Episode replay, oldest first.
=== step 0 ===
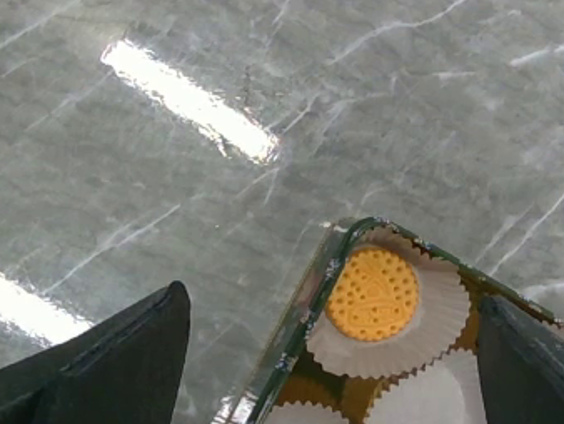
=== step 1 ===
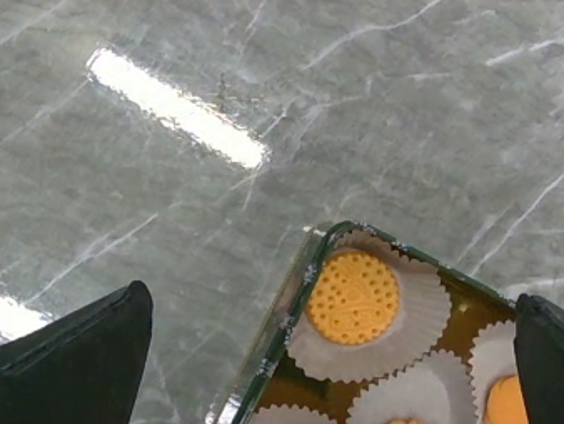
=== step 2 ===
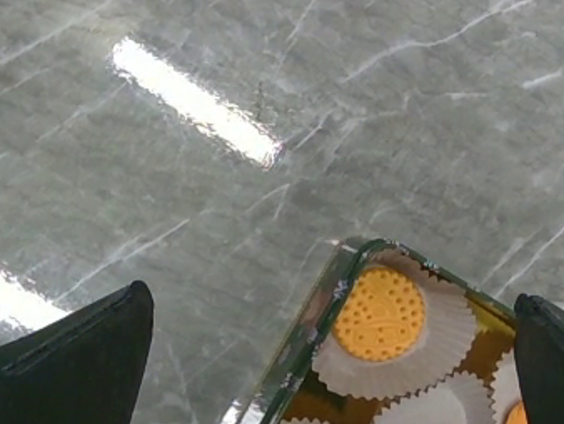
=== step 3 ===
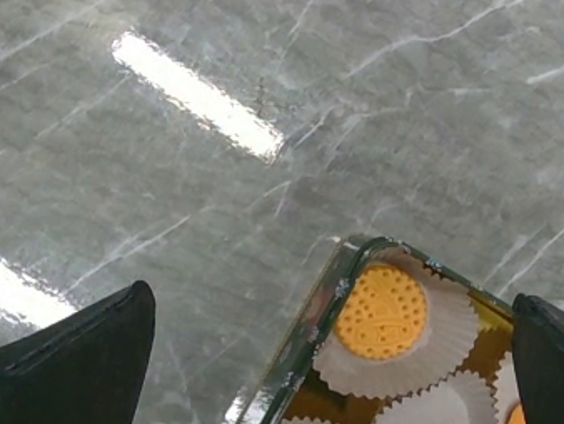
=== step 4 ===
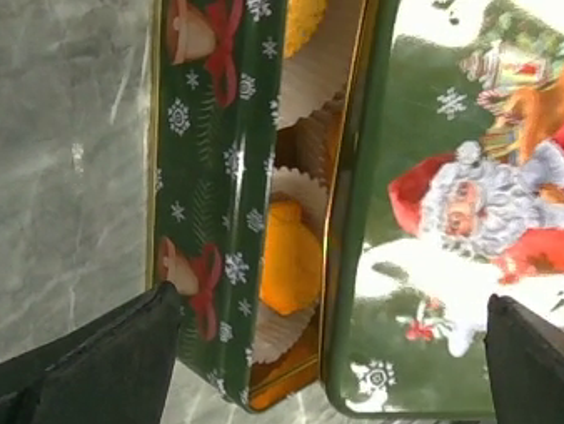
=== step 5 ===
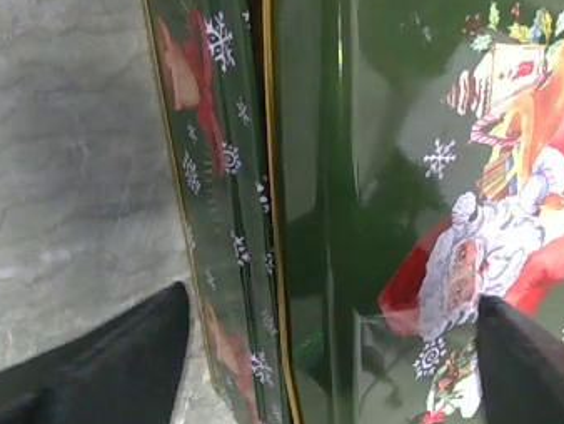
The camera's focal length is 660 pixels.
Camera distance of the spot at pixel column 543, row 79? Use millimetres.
About 135 millimeters.
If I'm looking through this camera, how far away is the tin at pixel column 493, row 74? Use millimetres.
About 126 millimeters.
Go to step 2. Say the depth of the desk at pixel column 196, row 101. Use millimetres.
About 329 millimeters.
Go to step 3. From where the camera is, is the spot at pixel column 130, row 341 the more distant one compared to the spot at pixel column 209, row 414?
No.
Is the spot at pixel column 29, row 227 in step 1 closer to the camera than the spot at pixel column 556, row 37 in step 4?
No.
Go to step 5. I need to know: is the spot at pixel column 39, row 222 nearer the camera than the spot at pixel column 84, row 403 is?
No.
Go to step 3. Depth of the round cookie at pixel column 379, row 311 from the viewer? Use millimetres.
About 322 millimeters.
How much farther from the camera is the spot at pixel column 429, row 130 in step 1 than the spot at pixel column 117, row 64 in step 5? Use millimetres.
189 millimeters.
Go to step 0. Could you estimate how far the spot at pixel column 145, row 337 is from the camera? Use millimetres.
About 124 millimeters.
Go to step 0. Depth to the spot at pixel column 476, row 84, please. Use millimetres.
About 350 millimeters.
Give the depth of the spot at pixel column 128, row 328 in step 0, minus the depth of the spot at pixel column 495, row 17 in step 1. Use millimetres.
-237 millimeters.
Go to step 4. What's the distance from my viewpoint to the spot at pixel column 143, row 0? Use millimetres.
About 207 millimeters.
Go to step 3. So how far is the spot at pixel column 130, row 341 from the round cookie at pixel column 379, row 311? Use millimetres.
About 200 millimeters.
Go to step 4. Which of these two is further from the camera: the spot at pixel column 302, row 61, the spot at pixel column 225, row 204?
The spot at pixel column 302, row 61.
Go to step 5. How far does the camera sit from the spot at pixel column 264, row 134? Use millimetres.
About 119 millimeters.
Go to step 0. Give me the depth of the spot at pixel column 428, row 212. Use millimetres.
About 347 millimeters.
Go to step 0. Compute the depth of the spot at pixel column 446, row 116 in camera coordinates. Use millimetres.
About 348 millimeters.
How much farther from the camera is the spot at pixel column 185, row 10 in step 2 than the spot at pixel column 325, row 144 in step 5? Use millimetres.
215 millimeters.
